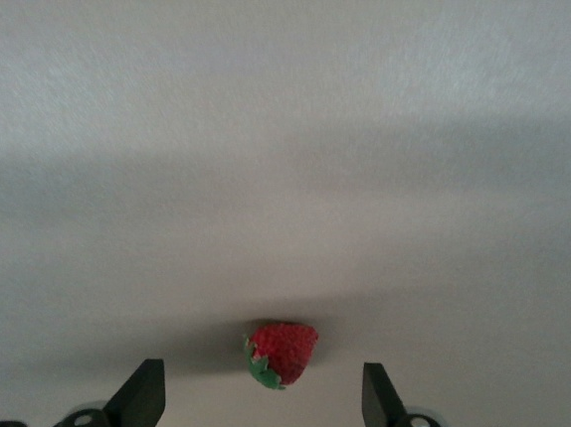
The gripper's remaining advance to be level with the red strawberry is 1.3 cm.
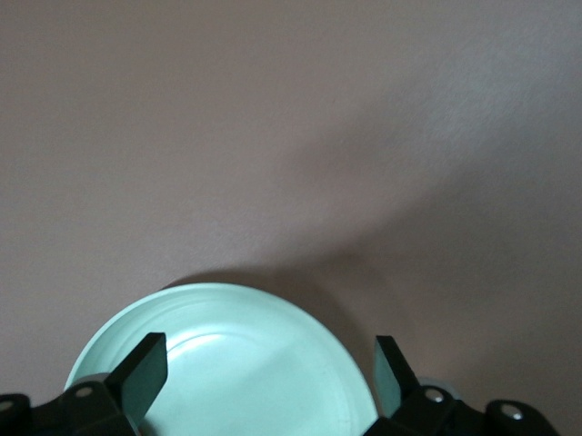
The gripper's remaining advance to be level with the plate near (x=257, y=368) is 6.0 cm.
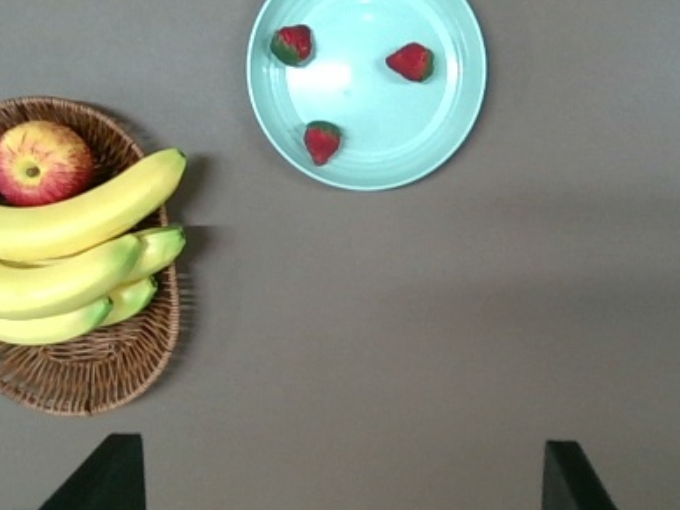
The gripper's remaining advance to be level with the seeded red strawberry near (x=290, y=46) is 40.3 cm.
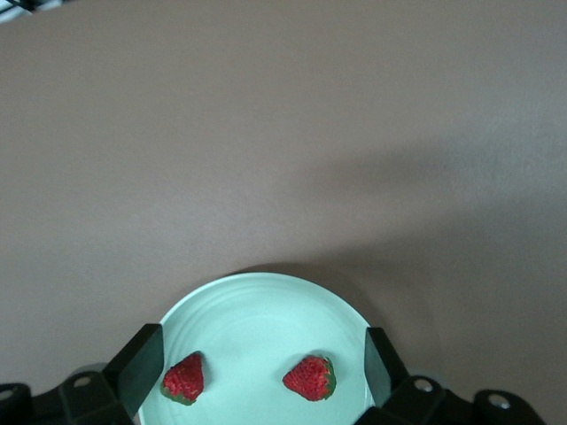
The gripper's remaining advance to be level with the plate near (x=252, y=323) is 11.0 cm.
